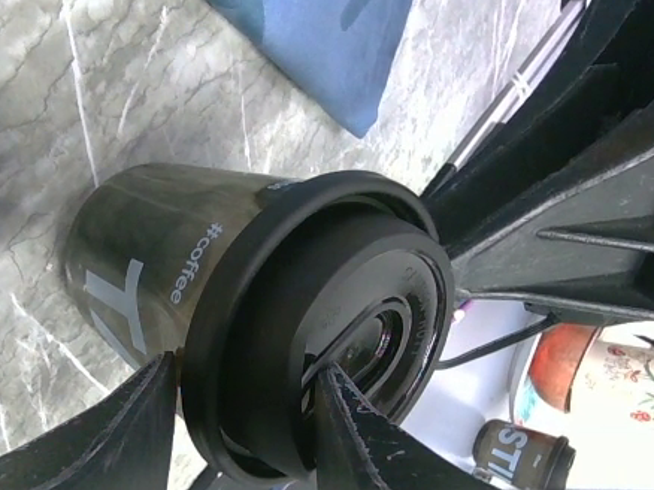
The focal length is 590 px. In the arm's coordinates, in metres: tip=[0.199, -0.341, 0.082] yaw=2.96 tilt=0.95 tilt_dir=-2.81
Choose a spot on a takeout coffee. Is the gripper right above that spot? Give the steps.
Takeout coffee: at (239, 314)
Spot straight below the gripper: (83, 293)
Gap right in the picture ≈ -0.009 m (as if seen from straight overhead; perspective puts the point's pixel right of the landing spot)
Gap up in the picture ≈ 0.024 m (as if seen from straight overhead; perspective puts the point's pixel below the landing spot)
Picture right, in the arm's axes = (cos(yaw), sin(yaw)) = (cos(2.96), sin(2.96)) = (-0.984, 0.181)
Picture up, in the arm's axes = (-sin(yaw), cos(yaw)) = (-0.181, -0.984)
Move = gap right × picture right + gap up × picture up = -0.009 × (-0.984, 0.181) + 0.024 × (-0.181, -0.984) = (0.005, -0.025) m
Target = tip + move = (0.199, -0.341) + (0.005, -0.025) = (0.204, -0.366) m
Length of the move = √(0.005² + (-0.025)²) = 0.025 m
Lined up (within 0.02 m)? 0.025 ≥ 0.02, so no
